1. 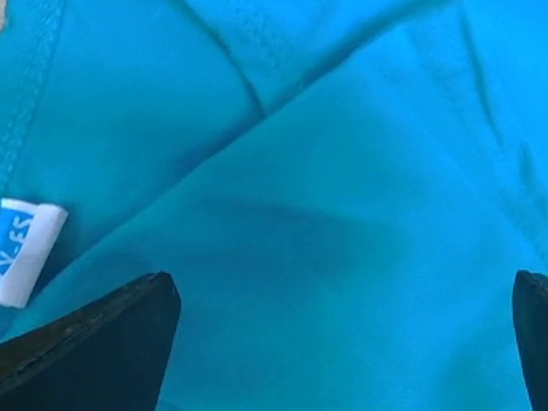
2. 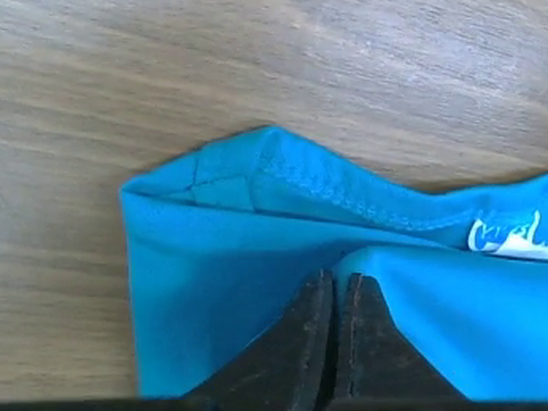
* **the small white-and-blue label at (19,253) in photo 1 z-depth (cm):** 16
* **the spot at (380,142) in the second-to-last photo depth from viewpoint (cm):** 18
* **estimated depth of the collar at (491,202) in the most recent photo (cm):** 18
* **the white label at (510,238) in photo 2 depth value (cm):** 18
